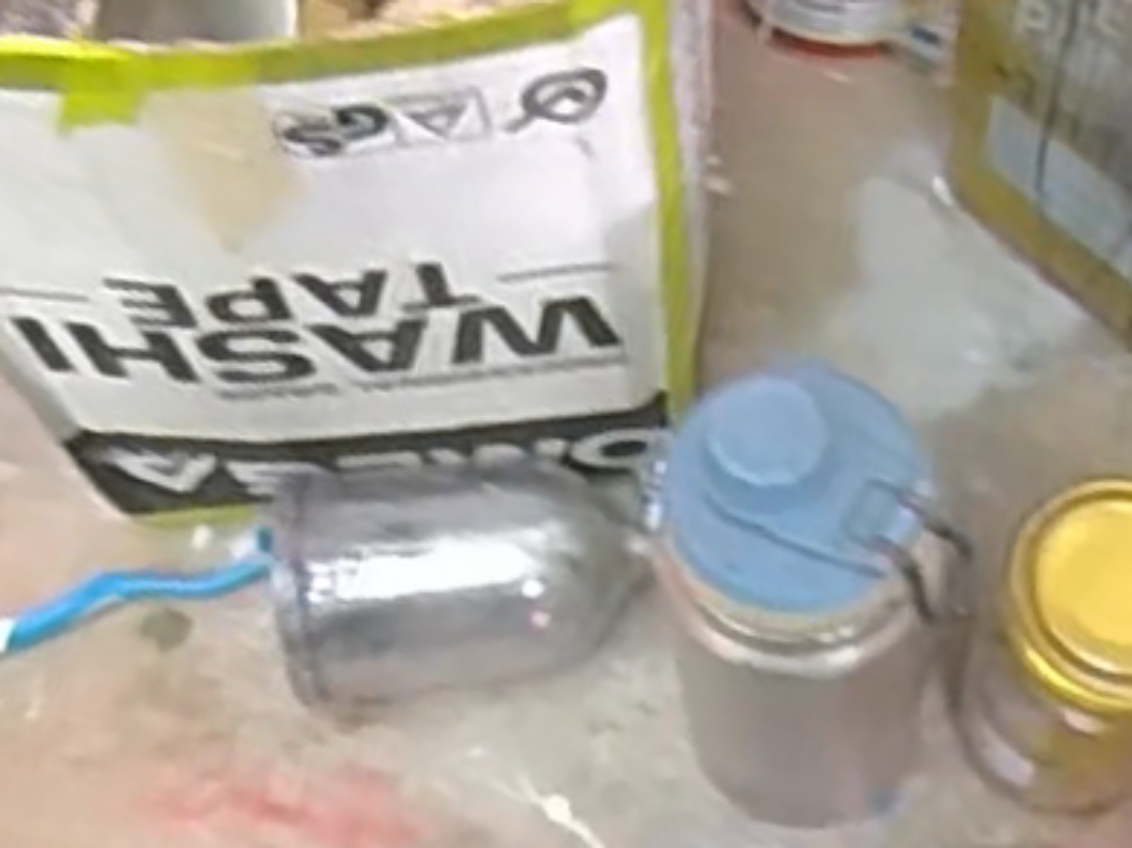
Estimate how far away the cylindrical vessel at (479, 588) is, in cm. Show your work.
Edges: (273, 598), (643, 563)
Actual span ≈ 13.1 cm
Span in the image = √((643 − 273)² + (598 − 563)²) = 372 px
Focal length ≈ 1890 px
Depth = focal length × actual span ÷ span in the image = 1890 × 13.1 ÷ 372 = 66.6 cm
